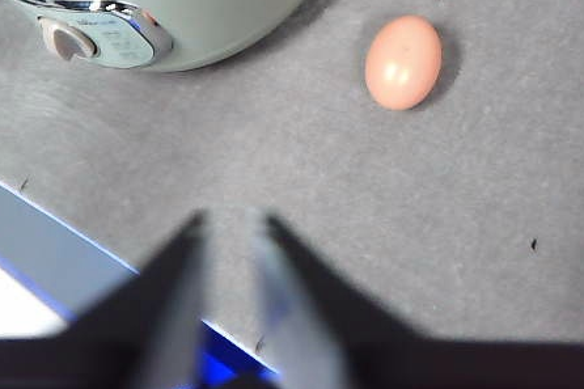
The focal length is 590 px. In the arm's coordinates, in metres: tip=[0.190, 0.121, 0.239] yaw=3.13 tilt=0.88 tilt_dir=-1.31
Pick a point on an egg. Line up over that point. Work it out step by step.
Egg: at (403, 63)
Where the gripper would land: (357, 332)
Offset right in the picture ~ 0.044 m
Offset up in the picture ~ 0.143 m
Picture right, in the arm's axes = (cos(yaw), sin(yaw)) = (cos(3.13), sin(3.13)) = (-1.000, 0.012)
Picture up, in the arm's axes = (-sin(yaw), cos(yaw)) = (-0.012, -1.000)
Move = offset right * picture right + offset up * picture up = 0.044 * (-1.000, 0.012) + 0.143 * (-0.012, -1.000) = (-0.046, -0.142) m
Goal = tip + move = (0.190, 0.121) + (-0.046, -0.142) = (0.144, -0.021) m
Distance to move = sqrt((-0.046)**2 + (-0.142)**2) = 0.149 m
Lined up before moving (within 0.02 m)? 0.149 >= 0.02, so no
